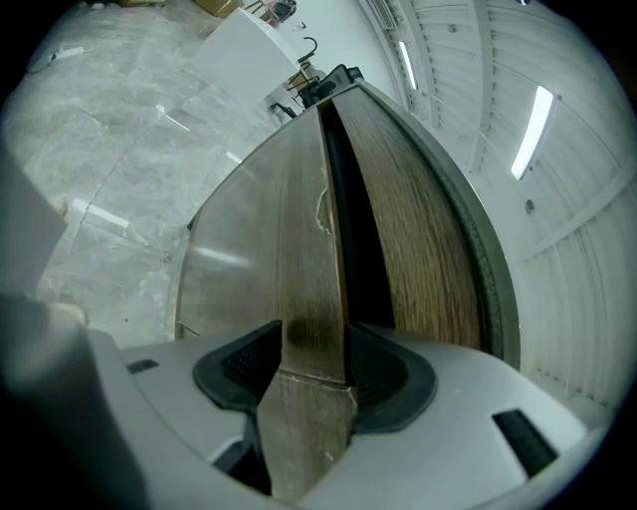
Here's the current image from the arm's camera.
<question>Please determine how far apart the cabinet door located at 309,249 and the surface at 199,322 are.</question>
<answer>About 0.209 metres</answer>
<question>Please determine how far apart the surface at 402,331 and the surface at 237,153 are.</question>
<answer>About 1.223 metres</answer>
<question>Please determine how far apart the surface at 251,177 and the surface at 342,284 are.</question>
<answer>About 0.199 metres</answer>
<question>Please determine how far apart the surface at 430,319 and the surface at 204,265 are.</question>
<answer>About 0.283 metres</answer>
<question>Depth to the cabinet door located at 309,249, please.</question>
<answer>About 0.124 metres</answer>
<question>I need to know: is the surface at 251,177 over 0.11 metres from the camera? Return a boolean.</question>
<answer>True</answer>
